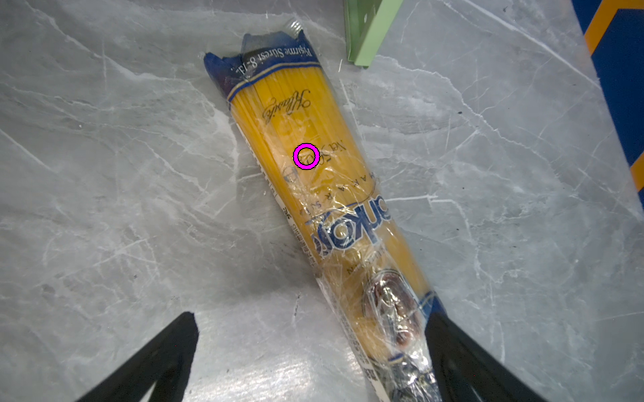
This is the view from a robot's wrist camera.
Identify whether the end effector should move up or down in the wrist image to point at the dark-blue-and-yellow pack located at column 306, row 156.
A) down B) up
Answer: B
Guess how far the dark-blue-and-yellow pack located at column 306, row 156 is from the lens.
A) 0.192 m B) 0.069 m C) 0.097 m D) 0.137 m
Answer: D
